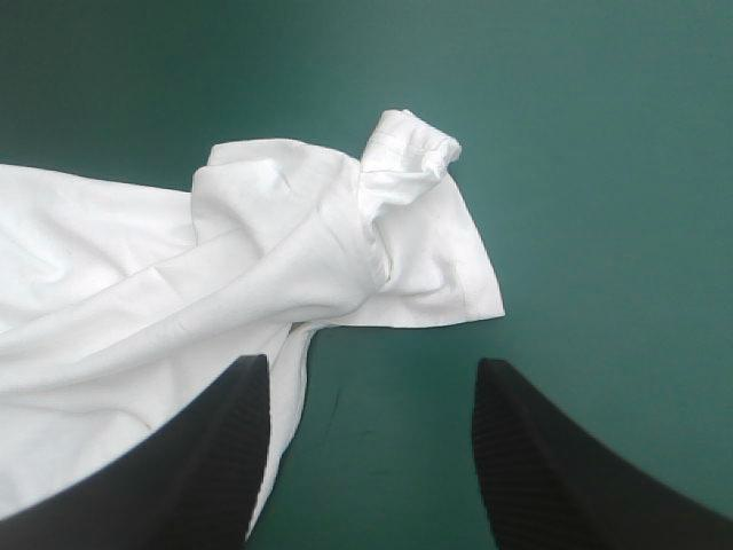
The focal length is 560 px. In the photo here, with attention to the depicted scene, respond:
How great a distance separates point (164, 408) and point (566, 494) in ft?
0.988

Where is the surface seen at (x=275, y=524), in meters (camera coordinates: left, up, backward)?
(0.050, -0.154, -0.318)

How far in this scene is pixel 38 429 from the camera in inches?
13.27

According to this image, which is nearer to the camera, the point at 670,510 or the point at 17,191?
the point at 670,510

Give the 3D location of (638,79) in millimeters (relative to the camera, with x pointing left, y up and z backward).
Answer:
(-151, 94, -316)

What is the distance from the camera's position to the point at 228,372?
10.8 centimetres

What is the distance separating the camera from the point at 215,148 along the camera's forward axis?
0.996 ft

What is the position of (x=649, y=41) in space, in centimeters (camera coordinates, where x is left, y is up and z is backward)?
(-15.8, 11.5, -31.7)

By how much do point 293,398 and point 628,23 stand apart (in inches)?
11.07

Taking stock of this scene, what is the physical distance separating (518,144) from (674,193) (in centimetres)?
8.6

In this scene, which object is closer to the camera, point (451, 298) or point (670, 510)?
point (670, 510)

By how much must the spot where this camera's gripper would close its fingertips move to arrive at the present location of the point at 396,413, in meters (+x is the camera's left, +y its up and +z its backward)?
(-0.017, -0.059, -0.193)

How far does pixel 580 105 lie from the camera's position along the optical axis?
1.047ft

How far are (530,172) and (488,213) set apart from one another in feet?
0.108

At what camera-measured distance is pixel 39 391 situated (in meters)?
0.337

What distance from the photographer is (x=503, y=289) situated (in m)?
0.316

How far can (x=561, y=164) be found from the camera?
0.318 m

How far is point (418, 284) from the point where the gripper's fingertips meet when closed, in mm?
196

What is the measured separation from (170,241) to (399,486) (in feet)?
0.632

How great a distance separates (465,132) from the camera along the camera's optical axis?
32.7 cm

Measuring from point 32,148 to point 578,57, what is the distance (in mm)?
336

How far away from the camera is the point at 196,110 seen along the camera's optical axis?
0.350 metres

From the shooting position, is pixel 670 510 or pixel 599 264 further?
pixel 599 264

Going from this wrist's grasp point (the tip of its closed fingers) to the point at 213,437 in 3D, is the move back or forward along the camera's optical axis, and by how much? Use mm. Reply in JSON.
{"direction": "back", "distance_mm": 37}

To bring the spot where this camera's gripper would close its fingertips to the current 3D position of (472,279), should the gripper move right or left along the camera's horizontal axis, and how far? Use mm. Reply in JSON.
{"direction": "right", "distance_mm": 58}
